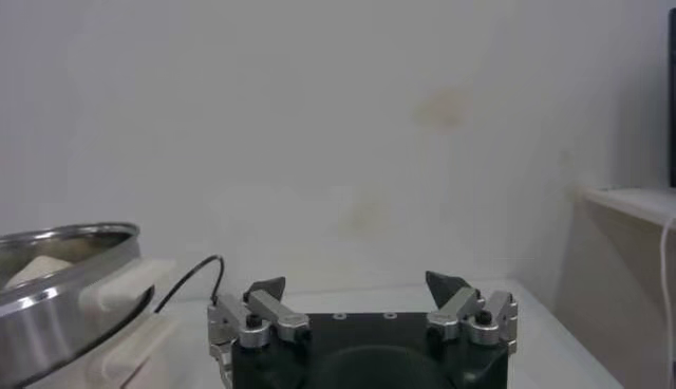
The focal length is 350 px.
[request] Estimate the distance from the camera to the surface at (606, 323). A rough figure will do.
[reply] 65 cm
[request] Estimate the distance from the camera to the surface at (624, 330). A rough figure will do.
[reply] 65 cm
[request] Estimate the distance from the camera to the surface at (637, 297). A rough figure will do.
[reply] 64 cm
